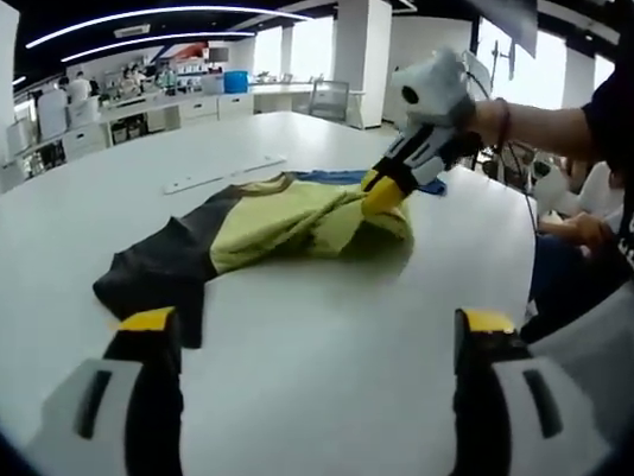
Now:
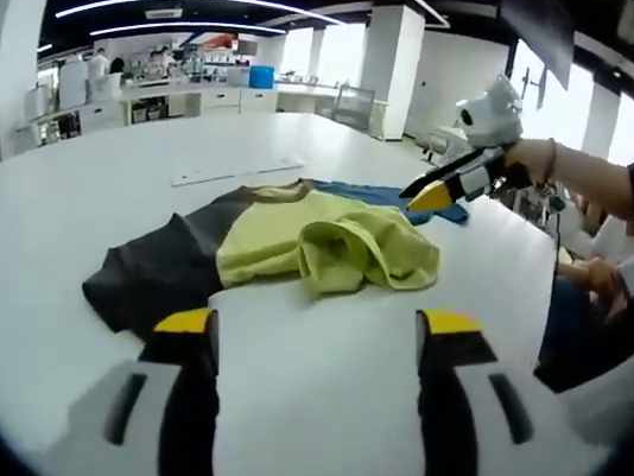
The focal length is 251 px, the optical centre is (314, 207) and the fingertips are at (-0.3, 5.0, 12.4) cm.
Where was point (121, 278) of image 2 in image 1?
[128, 276]
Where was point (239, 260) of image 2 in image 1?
[232, 249]
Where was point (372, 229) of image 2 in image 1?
[354, 209]
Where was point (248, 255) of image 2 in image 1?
[241, 244]
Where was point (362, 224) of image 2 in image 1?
[344, 206]
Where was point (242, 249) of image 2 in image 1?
[235, 239]
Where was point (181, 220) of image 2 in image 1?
[177, 221]
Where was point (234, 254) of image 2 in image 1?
[227, 244]
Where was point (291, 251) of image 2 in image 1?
[280, 235]
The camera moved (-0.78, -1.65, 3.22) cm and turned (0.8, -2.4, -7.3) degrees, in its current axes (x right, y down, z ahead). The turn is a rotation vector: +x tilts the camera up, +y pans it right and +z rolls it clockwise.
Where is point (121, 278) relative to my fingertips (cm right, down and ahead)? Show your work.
Match in image 1: (128, 276)
Lens distortion: too large to triangulate
Depth ≈ 19.7 cm
Right of the camera ≈ -20.1 cm
Down from the camera ≈ 7.4 cm
Offset = (right, down, depth) − fingertips = (-20.1, 7.4, 19.7) − (-0.3, 5.0, 12.4) = (-19.8, 2.4, 7.3) cm
Is that point where the fingertips would close? no
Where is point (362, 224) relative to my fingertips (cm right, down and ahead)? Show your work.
Match in image 1: (344, 206)
Lens distortion: too large to triangulate
Depth ≈ 30.3 cm
Right of the camera ≈ 5.9 cm
Down from the camera ≈ 2.2 cm
Offset = (right, down, depth) − fingertips = (5.9, 2.2, 30.3) − (-0.3, 5.0, 12.4) = (6.2, -2.8, 17.9) cm
Is that point where the fingertips would close? no
